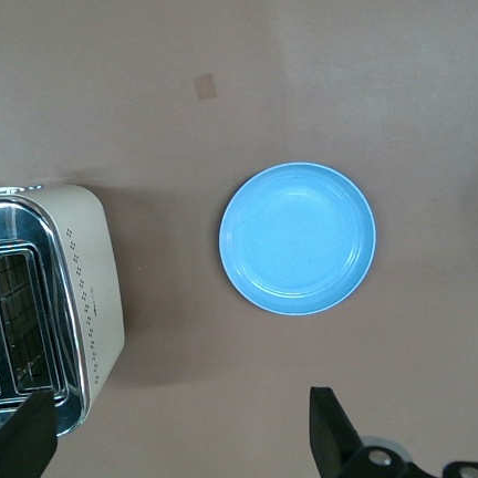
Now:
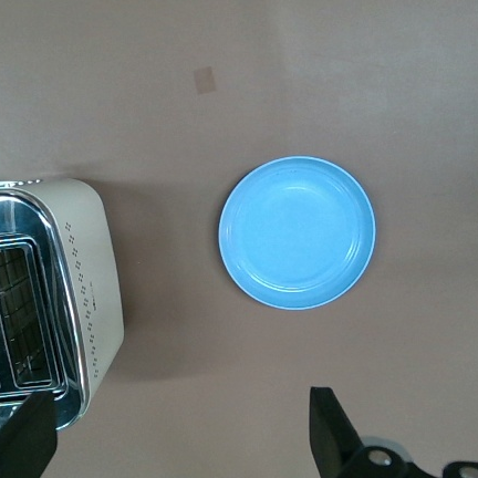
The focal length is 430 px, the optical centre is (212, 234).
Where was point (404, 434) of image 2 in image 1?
[405, 440]
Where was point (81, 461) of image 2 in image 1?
[81, 468]
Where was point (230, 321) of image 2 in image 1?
[231, 327]
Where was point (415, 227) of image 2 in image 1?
[415, 233]
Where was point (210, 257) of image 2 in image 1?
[211, 262]
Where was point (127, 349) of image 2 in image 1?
[128, 354]
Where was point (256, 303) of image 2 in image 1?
[256, 309]
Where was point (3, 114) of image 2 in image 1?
[5, 120]
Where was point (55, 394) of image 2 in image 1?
[56, 400]
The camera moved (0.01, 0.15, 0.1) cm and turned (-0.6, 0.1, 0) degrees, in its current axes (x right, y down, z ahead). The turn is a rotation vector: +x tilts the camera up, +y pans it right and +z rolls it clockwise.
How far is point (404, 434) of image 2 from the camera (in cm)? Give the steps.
In image 1: (405, 440)
Lens distortion: small
With the camera's turn undone = (405, 440) rotated by (0.6, -0.1, 0) degrees = (403, 434)
Parallax in x = 403 − 404 = -1 px, too small to triangulate
Depth by eye ≈ 62.1 cm
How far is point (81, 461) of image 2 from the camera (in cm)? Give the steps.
In image 1: (81, 468)
Lens distortion: small
With the camera's turn undone = (81, 468) rotated by (0.6, -0.1, 0) degrees = (81, 462)
Parallax in y = 462 − 461 = 1 px, too small to triangulate
Depth by eye ≈ 63.8 cm
